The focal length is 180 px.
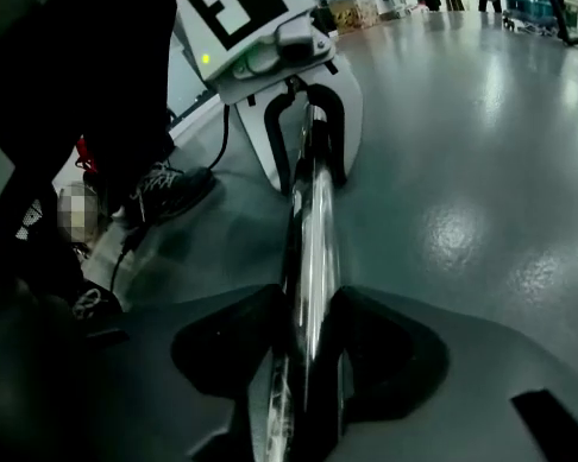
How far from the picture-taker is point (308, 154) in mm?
148

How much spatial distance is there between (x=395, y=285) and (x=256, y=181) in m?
0.21

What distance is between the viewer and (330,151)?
0.15m

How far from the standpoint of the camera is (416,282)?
0.10 meters

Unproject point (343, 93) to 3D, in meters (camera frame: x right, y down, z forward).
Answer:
(0.043, -0.113, 0.117)

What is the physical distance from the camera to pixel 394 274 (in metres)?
0.10

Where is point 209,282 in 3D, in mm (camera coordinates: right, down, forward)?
(-82, 54, 183)

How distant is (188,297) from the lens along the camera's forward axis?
188 mm

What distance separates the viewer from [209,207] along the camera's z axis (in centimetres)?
25.8

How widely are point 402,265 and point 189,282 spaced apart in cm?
21.2

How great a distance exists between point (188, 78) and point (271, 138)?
79.90 inches

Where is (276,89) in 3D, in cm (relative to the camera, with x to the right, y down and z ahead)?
(-1.3, -11.8, 12.4)

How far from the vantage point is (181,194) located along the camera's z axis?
0.28 meters

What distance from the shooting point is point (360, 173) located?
0.16 metres

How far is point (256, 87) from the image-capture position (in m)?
0.12

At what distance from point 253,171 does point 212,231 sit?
10.5cm
